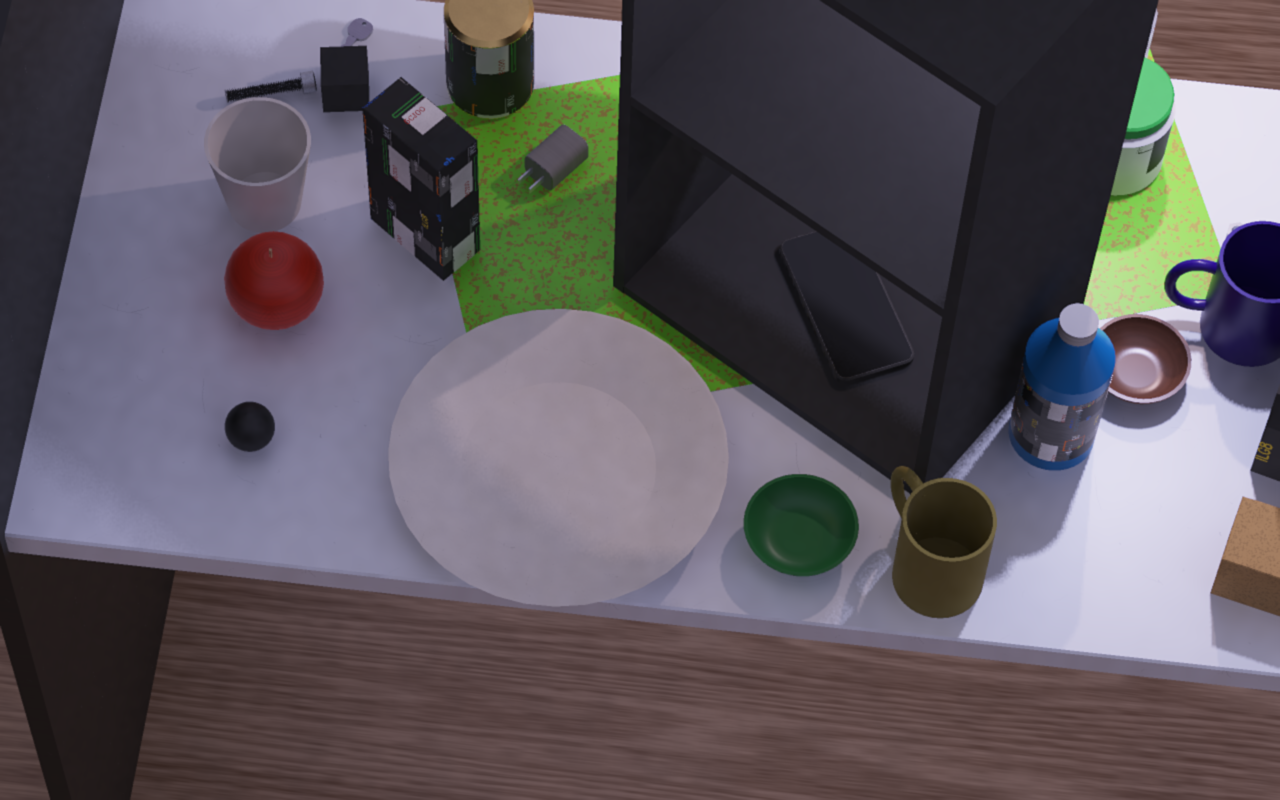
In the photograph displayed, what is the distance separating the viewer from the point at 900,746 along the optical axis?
11.959ft

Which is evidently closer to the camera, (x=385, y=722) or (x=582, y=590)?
(x=582, y=590)

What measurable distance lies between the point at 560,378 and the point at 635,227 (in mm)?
136

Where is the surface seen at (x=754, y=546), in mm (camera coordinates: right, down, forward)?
(89, 114, 2847)

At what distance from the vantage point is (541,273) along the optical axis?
9.805ft

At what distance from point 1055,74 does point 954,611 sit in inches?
20.44

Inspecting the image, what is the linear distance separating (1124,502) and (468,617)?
99.2 cm

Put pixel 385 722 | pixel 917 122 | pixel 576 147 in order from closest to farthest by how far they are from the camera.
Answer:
pixel 917 122, pixel 576 147, pixel 385 722

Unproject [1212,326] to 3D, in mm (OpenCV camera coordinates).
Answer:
(460, -59, 2945)

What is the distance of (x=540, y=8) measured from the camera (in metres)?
4.085

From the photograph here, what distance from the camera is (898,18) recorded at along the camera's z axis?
2448 mm

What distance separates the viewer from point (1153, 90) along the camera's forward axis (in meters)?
2.976

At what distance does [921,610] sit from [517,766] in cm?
88.2

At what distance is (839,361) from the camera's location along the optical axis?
293.1 cm

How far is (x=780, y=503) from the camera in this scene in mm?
2880

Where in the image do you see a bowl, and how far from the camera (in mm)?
(1147,358), 2957 mm

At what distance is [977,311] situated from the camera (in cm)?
268.7

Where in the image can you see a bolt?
(275, 87)

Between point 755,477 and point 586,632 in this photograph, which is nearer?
point 755,477
